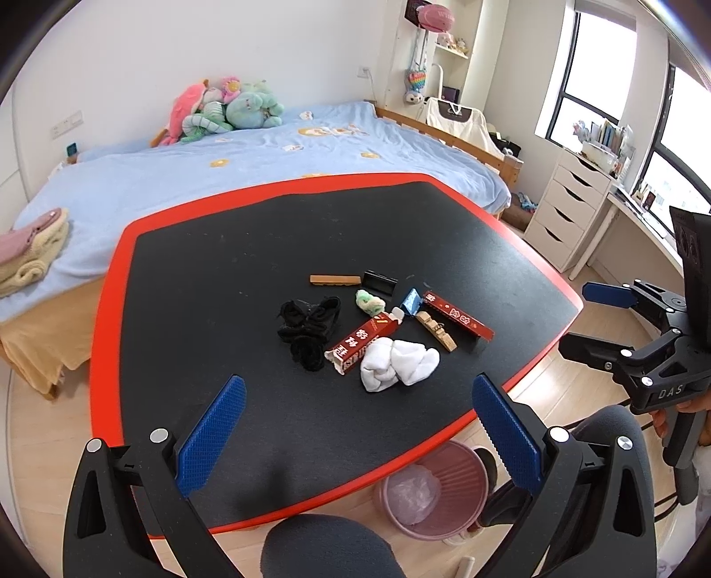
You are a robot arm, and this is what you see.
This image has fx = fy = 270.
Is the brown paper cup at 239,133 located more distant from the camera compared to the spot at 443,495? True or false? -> I don't see a brown paper cup.
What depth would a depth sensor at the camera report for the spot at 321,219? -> About 42cm
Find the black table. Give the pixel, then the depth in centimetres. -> 213,276, 31cm
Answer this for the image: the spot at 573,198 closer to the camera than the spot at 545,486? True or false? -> False
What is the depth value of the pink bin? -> About 53cm
